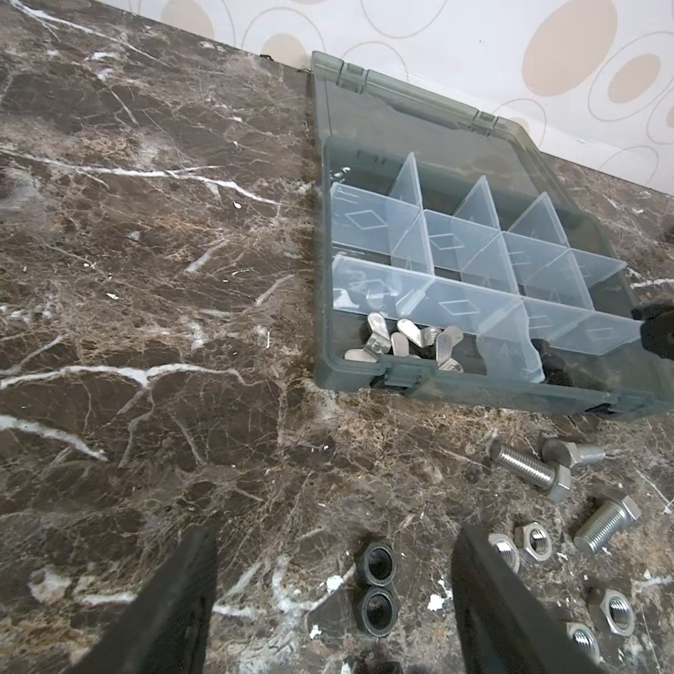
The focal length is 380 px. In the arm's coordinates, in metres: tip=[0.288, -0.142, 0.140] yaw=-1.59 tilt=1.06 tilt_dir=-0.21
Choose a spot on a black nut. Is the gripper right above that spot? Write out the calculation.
Black nut: at (376, 563)
Spot straight below the gripper: (252, 569)
Error right in the picture ≈ 0.070 m
Error up in the picture ≈ 0.003 m
Picture right, in the arm's axes = (cos(yaw), sin(yaw)) = (cos(-1.59), sin(-1.59)) = (-0.019, -1.000)
Picture up, in the arm's axes = (-sin(yaw), cos(yaw)) = (1.000, -0.019)
Move = error right × picture right + error up × picture up = 0.070 × (-0.019, -1.000) + 0.003 × (1.000, -0.019) = (0.002, -0.070) m
Target = tip + move = (0.288, -0.142) + (0.002, -0.070) = (0.290, -0.212) m
Length of the move = √(0.002² + (-0.070)²) = 0.070 m
Lined up (within 0.02 m)? 0.070 ≥ 0.02, so no
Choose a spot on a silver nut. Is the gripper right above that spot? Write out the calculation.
Silver nut: at (608, 605)
Spot straight below the gripper: (252, 569)
Error right in the picture ≈ 0.227 m
Error up in the picture ≈ -0.018 m
Picture right, in the arm's axes = (cos(yaw), sin(yaw)) = (cos(-1.59), sin(-1.59)) = (-0.019, -1.000)
Picture up, in the arm's axes = (-sin(yaw), cos(yaw)) = (1.000, -0.019)
Move = error right × picture right + error up × picture up = 0.227 × (-0.019, -1.000) + (-0.018) × (1.000, -0.019) = (-0.022, -0.227) m
Target = tip + move = (0.288, -0.142) + (-0.022, -0.227) = (0.266, -0.369) m
Length of the move = √((-0.022)² + (-0.227)²) = 0.228 m
Lined up (within 0.02 m)? 0.228 ≥ 0.02, so no
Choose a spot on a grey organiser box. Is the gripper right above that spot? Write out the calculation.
Grey organiser box: at (454, 237)
Spot straight below the gripper: (252, 569)
Error right in the picture ≈ 0.137 m
Error up in the picture ≈ 0.226 m
Picture right, in the arm's axes = (cos(yaw), sin(yaw)) = (cos(-1.59), sin(-1.59)) = (-0.019, -1.000)
Picture up, in the arm's axes = (-sin(yaw), cos(yaw)) = (1.000, -0.019)
Move = error right × picture right + error up × picture up = 0.137 × (-0.019, -1.000) + 0.226 × (1.000, -0.019) = (0.223, -0.141) m
Target = tip + move = (0.288, -0.142) + (0.223, -0.141) = (0.511, -0.283) m
Length of the move = √(0.223² + (-0.141)²) = 0.264 m
Lined up (within 0.02 m)? 0.264 ≥ 0.02, so no
